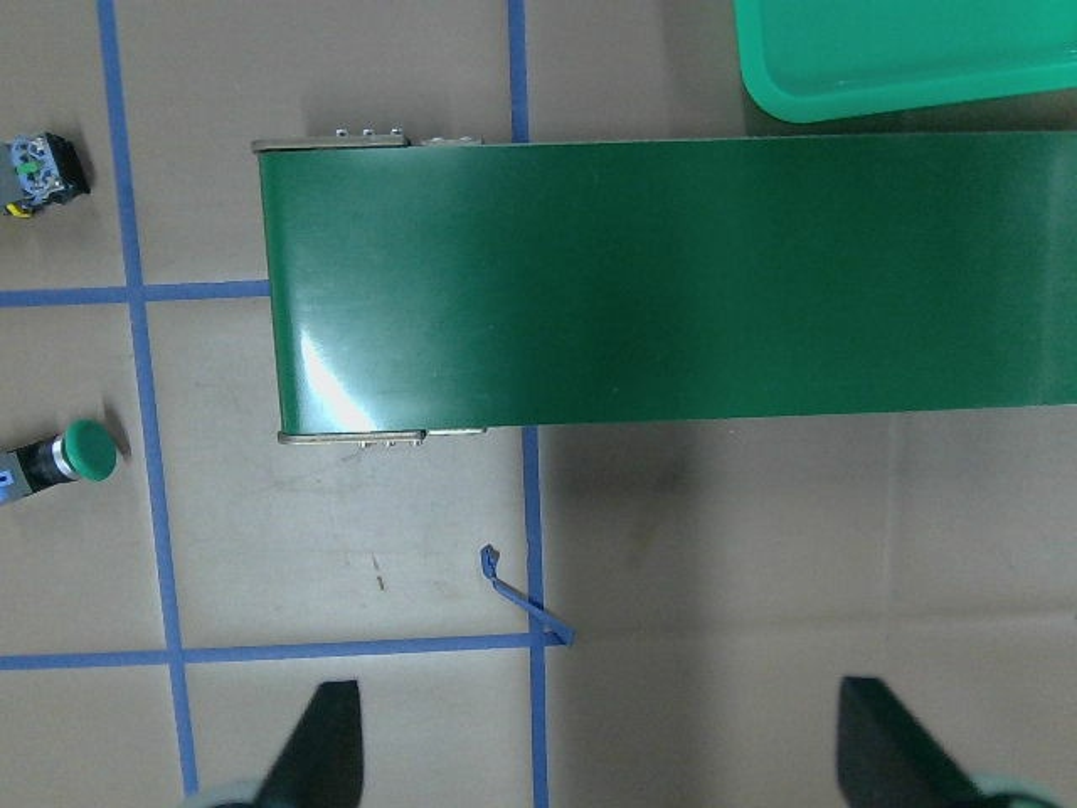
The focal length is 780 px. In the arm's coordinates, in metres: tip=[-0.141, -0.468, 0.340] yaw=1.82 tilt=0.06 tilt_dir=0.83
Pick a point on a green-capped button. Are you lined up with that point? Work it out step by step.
Green-capped button: pixel (88, 445)
Going straight down, the gripper lands at: (544, 414)
Offset right in the picture ≈ -0.272 m
Offset up in the picture ≈ -0.008 m
Picture right, in the arm's axes = (cos(yaw), sin(yaw)) = (cos(1.82), sin(1.82)) = (-0.247, 0.969)
Picture up, in the arm's axes = (-sin(yaw), cos(yaw)) = (-0.969, -0.247)
Move = offset right × picture right + offset up × picture up = -0.272 × (-0.247, 0.969) + (-0.008) × (-0.969, -0.247) = (0.075, -0.262) m
New position = tip + move = (-0.141, -0.468) + (0.075, -0.262) = (-0.066, -0.730) m
Distance to move = √(0.075² + (-0.262)²) = 0.273 m
Lined up (within 0.02 m)? 0.273 ≥ 0.02, so no
